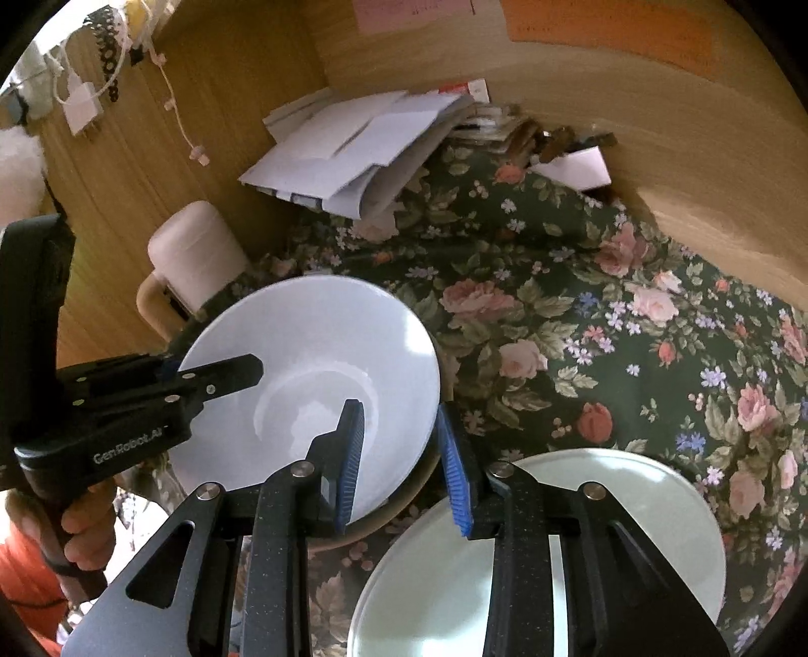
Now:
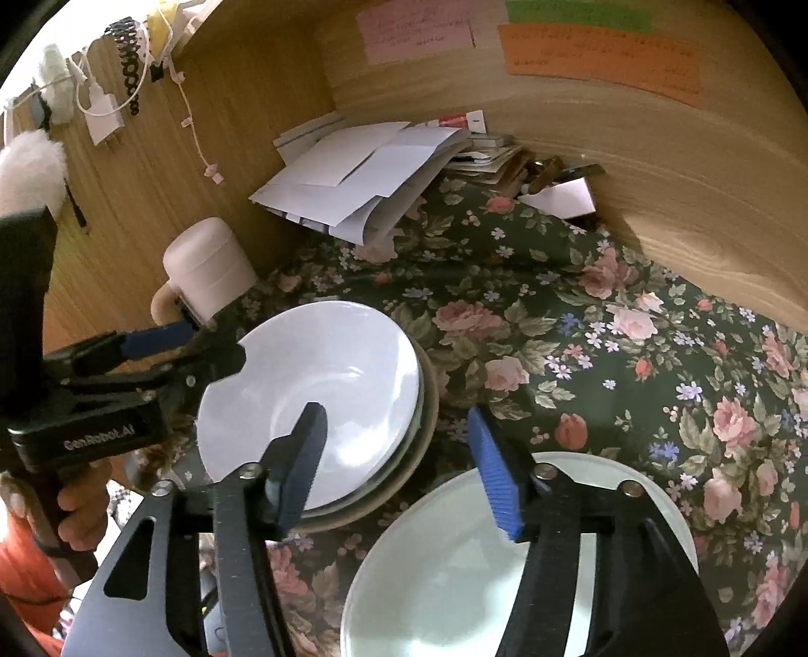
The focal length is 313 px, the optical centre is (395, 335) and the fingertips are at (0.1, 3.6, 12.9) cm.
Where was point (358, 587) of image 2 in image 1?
[369, 593]
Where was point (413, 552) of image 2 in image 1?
[429, 557]
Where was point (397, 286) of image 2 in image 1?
[400, 265]
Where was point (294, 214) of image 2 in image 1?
[284, 191]
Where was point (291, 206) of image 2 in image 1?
[281, 183]
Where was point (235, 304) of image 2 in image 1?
[225, 292]
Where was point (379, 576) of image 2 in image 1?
[391, 582]
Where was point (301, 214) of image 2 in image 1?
[292, 190]
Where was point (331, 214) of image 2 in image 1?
[324, 187]
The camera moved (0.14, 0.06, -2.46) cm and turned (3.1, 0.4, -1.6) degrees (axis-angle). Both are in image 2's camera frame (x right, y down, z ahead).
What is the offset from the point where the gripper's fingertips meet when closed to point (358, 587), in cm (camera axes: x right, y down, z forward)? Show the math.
Same point in image 1: (369, 593)
Lens distortion: too large to triangulate
Estimated depth ≈ 12.0 cm
Right of the camera ≈ -1.9 cm
Down from the camera ≈ 12.8 cm
Offset = (right, down, depth) − fingertips = (-1.9, 12.8, 12.0) − (0.1, 3.6, 12.9) = (-2.0, 9.2, -0.9) cm
Between the fingers? no
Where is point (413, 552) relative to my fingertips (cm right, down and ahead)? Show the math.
Same point in image 1: (429, 557)
Lens distortion: too large to triangulate
Estimated depth ≈ 13.7 cm
Right of the camera ≈ 0.9 cm
Down from the camera ≈ 11.5 cm
Offset = (right, down, depth) − fingertips = (0.9, 11.5, 13.7) − (0.1, 3.6, 12.9) = (0.8, 7.9, 0.8) cm
Between the fingers? no
